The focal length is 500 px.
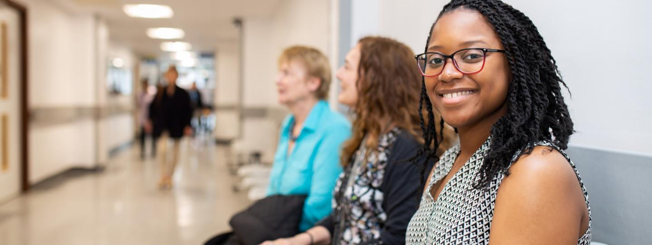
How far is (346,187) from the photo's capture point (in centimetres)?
178

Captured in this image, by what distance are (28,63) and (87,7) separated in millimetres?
1858

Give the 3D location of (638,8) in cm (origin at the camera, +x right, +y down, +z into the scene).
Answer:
(62, -22, 98)

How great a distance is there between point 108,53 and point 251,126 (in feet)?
16.7

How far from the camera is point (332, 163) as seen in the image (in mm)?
2125

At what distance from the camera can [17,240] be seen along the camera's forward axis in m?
4.09

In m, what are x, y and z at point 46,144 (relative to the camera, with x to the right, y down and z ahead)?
(-3.86, 0.30, 6.86)

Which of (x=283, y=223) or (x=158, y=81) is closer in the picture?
(x=283, y=223)

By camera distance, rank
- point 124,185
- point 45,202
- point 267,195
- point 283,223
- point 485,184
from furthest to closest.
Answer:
point 124,185
point 45,202
point 267,195
point 283,223
point 485,184

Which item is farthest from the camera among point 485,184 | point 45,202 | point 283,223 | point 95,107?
point 95,107

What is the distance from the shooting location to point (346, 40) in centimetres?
310

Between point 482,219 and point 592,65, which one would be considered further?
point 592,65

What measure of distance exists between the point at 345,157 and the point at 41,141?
6.14 m

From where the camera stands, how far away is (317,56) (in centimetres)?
252

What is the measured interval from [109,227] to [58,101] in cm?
375

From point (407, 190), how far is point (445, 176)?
1.23ft

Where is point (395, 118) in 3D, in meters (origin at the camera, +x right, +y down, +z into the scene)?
(0.24, -0.01, 1.69)

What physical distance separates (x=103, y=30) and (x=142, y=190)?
3.70m

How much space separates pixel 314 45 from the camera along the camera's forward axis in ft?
15.5

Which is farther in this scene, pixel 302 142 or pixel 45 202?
pixel 45 202

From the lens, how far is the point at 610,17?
1.06 metres

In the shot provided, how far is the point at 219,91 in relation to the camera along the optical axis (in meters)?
14.1

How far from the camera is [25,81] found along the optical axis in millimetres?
6027
